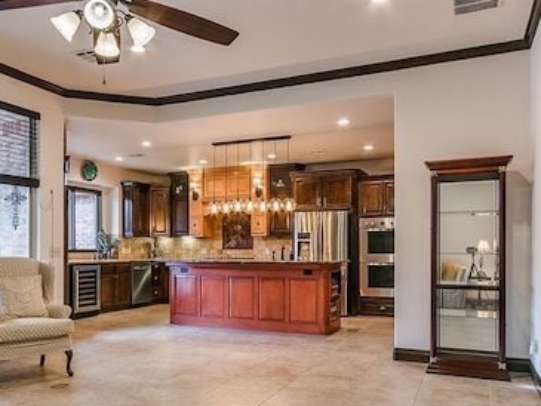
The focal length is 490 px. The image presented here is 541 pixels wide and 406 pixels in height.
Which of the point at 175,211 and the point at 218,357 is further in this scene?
the point at 175,211

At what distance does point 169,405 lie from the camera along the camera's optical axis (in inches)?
142

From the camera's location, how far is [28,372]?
455 cm

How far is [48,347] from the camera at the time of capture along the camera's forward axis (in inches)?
171

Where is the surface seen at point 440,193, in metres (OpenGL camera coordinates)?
(1.71, 0.08, -4.99)

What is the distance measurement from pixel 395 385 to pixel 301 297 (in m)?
2.60

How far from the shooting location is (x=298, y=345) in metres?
5.85

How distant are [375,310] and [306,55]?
16.4ft

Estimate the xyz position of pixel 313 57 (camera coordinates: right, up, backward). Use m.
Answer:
(0.44, 1.52, -5.27)

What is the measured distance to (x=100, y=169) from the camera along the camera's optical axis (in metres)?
9.77

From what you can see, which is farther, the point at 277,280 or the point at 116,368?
the point at 277,280

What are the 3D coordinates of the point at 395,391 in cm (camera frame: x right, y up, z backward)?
(103, -158, -400)

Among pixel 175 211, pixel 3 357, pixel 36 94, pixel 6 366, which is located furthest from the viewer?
pixel 175 211

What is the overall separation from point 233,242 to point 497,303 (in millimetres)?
6403

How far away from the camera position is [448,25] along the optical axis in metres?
4.58

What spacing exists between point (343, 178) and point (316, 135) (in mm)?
1635

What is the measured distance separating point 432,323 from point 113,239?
733 centimetres

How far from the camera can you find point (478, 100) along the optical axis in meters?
5.05

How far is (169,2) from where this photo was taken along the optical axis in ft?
13.3

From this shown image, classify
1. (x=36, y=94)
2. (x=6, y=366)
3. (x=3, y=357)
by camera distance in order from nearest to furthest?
(x=3, y=357)
(x=6, y=366)
(x=36, y=94)

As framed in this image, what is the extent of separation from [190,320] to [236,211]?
298 cm

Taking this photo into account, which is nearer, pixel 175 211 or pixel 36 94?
pixel 36 94

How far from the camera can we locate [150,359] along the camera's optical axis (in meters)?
5.10
